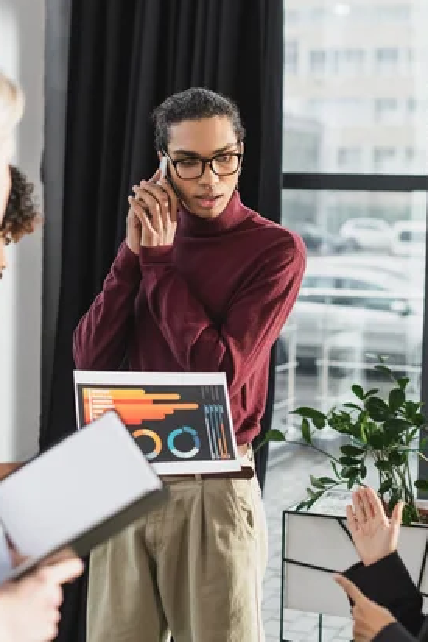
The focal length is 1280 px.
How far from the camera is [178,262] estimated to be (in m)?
2.70

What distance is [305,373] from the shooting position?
3.74m

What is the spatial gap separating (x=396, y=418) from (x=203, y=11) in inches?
55.0

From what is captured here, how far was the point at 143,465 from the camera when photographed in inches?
56.2

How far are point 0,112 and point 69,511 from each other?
1.51 ft

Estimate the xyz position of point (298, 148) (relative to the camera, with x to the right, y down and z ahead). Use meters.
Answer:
(0.24, -0.50, 3.71)

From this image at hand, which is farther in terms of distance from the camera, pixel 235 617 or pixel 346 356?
pixel 346 356

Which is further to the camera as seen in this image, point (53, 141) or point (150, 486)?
point (53, 141)

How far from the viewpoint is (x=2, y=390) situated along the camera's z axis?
3575 millimetres

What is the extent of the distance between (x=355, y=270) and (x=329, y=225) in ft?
0.50

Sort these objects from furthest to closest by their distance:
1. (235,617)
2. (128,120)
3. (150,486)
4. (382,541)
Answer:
(128,120)
(235,617)
(382,541)
(150,486)

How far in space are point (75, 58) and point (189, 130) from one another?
3.76 feet

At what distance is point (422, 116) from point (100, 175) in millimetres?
926

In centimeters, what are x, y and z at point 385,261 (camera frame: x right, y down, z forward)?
(49, -17, 363)

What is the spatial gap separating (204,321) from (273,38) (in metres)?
1.21

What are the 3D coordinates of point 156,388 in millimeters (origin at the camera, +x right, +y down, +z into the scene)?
(-110, 130, 2462)

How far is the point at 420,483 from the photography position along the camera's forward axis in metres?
2.67

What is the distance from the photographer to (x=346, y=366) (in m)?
3.70

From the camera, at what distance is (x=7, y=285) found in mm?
3555

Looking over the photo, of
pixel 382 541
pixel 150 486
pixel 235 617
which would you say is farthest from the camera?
pixel 235 617

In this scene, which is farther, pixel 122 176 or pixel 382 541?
pixel 122 176

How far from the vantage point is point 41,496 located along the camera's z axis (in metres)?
1.54

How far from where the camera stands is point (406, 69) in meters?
3.55
